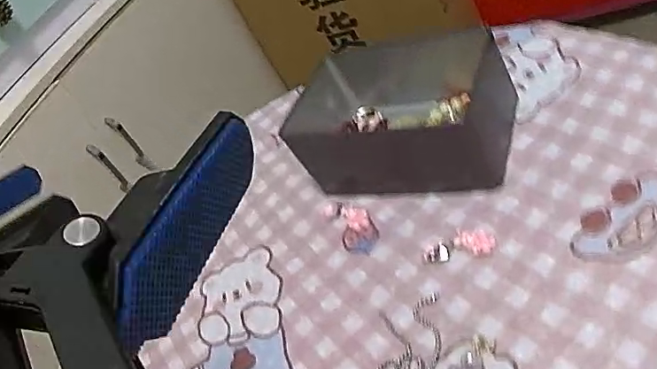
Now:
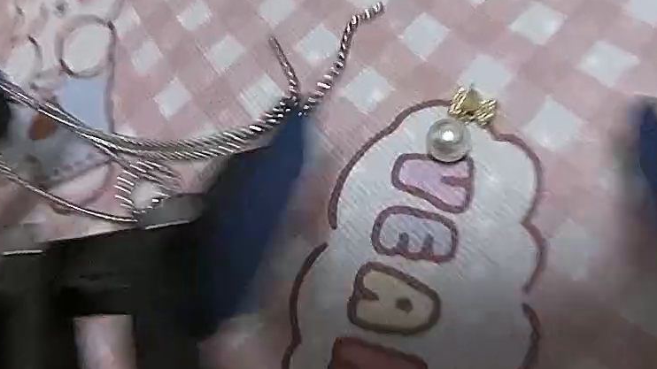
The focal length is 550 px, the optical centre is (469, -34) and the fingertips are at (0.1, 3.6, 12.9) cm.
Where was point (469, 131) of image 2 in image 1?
[482, 354]
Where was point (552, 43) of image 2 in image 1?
[525, 307]
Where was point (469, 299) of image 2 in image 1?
out of view
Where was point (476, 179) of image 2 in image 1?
out of view
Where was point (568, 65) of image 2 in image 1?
[532, 317]
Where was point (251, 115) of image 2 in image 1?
[372, 355]
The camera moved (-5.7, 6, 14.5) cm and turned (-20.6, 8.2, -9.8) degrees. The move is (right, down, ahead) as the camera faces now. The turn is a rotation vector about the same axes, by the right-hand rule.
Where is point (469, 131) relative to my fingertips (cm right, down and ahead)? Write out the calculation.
Same point in image 1: (482, 354)
Lens distortion: too large to triangulate
Depth ~ 14.1 cm
Right of the camera ~ 0.0 cm
Down from the camera ~ 4.4 cm
Offset = (right, down, depth) - fingertips = (0.0, 4.4, 14.1) - (0.1, 3.6, 12.9) = (-0.1, 0.8, 1.2) cm
Would closing now pinch that exact spot? maybe
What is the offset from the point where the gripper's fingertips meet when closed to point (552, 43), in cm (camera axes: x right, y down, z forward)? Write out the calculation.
Same point in image 1: (525, 307)
Lens distortion: significant, but it mostly cancels in the depth
Corrected for the turn = (525, 307) rotated by (20.6, -8.2, 9.8) degrees = (408, 73)
Disparity in x = 408 - 552 = -144 px
Pixels from centre = 408 - 469 = -61 px
Depth = (focal length * move right - pixels from centre * move ahead) / disparity = (550 * (-5.7) - (-61) * 14.5) / (-144) = (-3135 - (-884.5)) / (-144) = -2250.5 / (-144) = 15.6 cm
Right of the camera = (x - centre x) * depth / focal length = (552 - 469) * 15.6 / 550 = 2.4 cm
Down from the camera = (y - centre y) * depth / focal length = (43 - (-34)) * 15.6 / 550 = 2.2 cm
Offset = (right, down, depth) - fingertips = (2.4, 2.2, 15.6) - (0.1, 3.6, 12.9) = (2.3, -1.4, 2.7) cm
Would closing now pinch that exact spot? no
